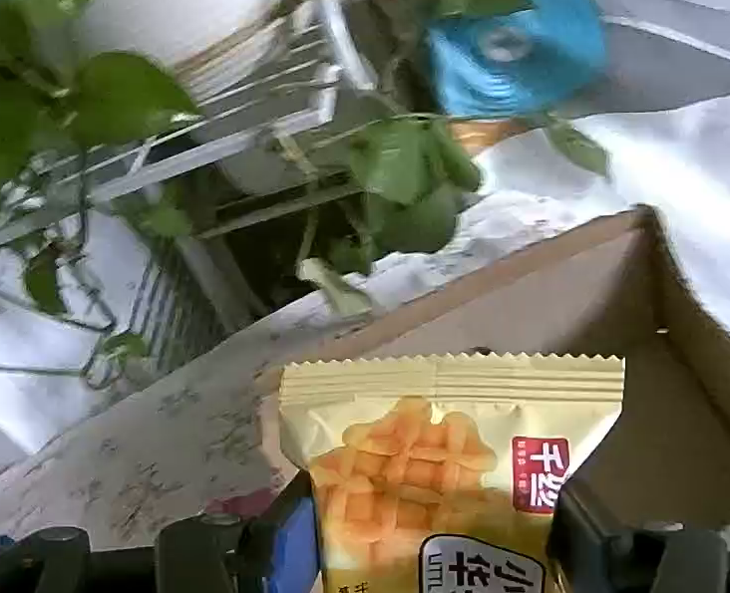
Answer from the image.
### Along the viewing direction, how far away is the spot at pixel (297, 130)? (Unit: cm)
34.8 centimeters

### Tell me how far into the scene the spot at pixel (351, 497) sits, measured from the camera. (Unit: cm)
12.4 centimeters

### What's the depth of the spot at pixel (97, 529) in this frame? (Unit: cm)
42.4 centimeters

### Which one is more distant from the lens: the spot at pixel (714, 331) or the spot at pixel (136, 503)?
The spot at pixel (136, 503)

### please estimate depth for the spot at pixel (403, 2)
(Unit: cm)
42.2 centimeters

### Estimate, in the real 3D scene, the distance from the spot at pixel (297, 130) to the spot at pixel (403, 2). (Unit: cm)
13.3 centimeters

